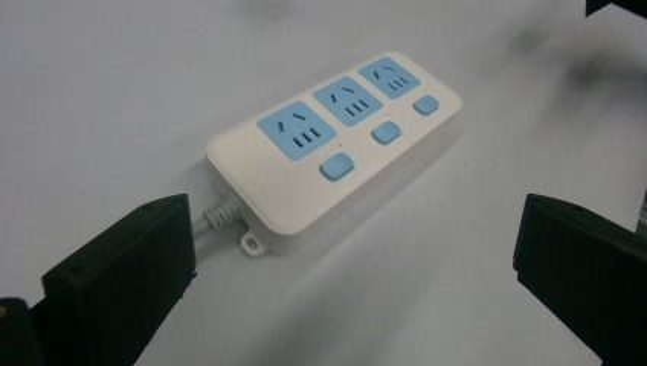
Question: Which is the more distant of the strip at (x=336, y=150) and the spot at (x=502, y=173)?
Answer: the spot at (x=502, y=173)

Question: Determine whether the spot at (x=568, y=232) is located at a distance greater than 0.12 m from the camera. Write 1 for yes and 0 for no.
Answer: 0

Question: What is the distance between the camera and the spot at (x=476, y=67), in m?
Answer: approximately 0.299 m

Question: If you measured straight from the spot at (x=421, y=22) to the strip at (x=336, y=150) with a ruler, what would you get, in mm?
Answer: approximately 225 mm

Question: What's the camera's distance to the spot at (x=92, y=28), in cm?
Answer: approximately 24.8 cm

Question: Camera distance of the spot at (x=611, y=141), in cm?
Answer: approximately 27.2 cm

